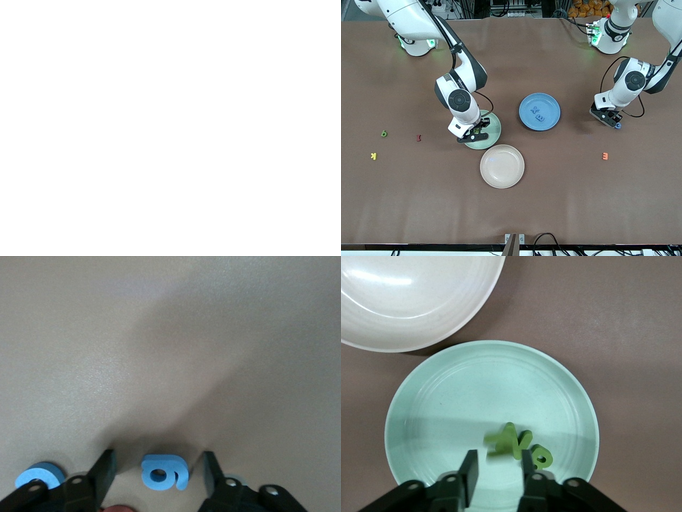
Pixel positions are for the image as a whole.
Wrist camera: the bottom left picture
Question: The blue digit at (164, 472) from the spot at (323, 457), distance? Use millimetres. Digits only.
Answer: 116

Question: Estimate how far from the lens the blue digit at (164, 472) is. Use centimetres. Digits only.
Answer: 15.1

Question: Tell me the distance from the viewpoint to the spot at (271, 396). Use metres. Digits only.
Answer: 0.143

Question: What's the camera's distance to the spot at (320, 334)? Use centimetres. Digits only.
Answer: 13.6

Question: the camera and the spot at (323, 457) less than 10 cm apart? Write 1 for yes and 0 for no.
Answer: 0

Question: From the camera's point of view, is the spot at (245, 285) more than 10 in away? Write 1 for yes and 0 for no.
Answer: 0

